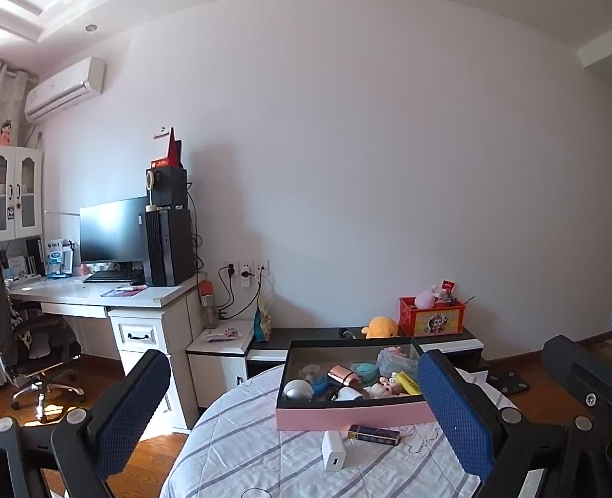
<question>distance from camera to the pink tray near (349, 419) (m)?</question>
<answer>0.41 meters.</answer>
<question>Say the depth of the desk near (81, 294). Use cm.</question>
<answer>121 centimeters.</answer>
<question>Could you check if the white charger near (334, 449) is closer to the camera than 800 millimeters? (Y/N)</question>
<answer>Y.</answer>
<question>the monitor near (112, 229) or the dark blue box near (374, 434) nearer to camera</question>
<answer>The dark blue box.</answer>
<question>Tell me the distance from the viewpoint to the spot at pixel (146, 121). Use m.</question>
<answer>1.59 meters.</answer>
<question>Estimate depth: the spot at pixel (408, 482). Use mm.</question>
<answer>283 millimeters.</answer>
